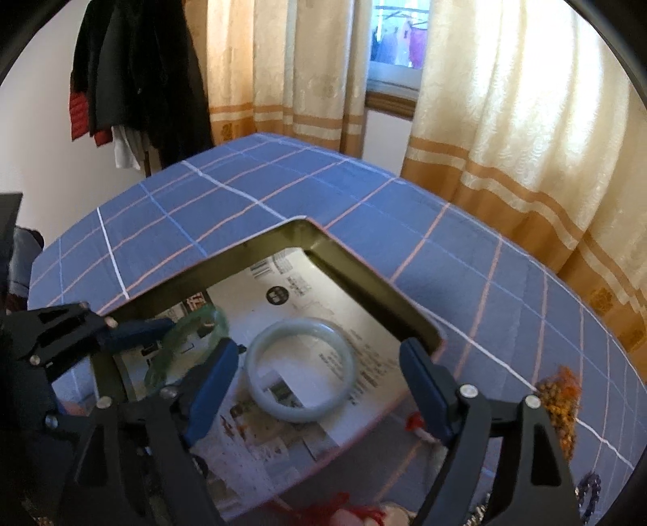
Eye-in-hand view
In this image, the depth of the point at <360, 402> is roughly 14.4 centimeters.
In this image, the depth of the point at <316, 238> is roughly 20.4 centimeters.
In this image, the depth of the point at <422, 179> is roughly 60.8 centimeters.
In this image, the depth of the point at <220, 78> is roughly 69.1 centimeters.
